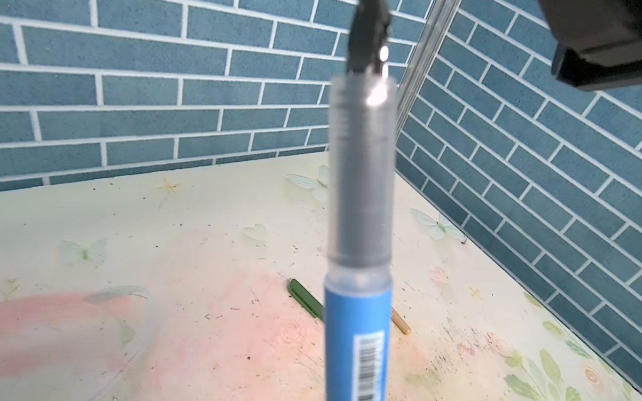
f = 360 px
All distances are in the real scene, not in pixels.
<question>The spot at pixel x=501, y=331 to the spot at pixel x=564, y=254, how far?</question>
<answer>~8.8 inches</answer>
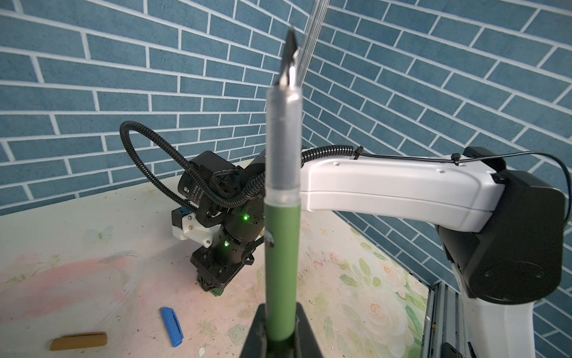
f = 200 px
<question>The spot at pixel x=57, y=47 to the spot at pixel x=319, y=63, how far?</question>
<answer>~25.1 inches</answer>
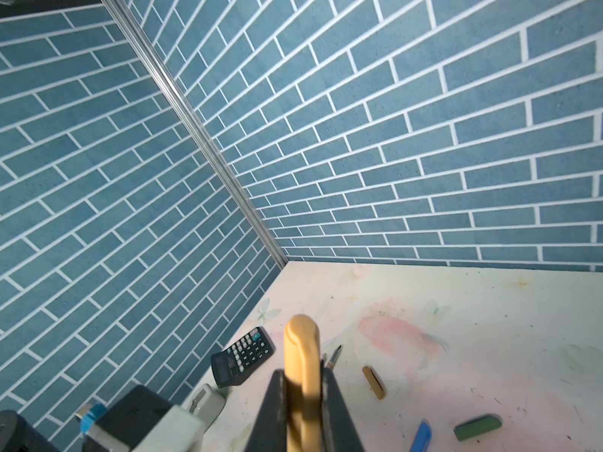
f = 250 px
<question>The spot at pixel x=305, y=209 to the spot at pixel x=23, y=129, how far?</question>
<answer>~24.7 inches</answer>
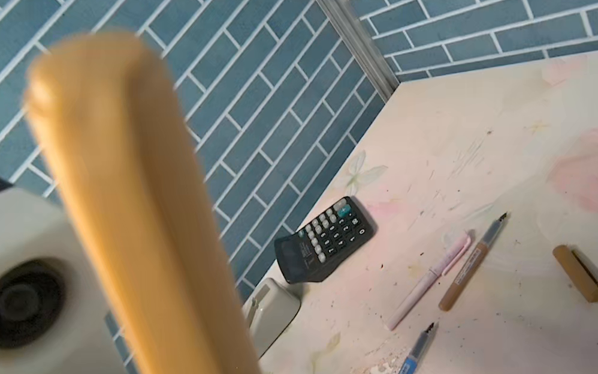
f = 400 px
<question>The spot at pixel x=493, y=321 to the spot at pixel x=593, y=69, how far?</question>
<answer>~12.8 inches</answer>
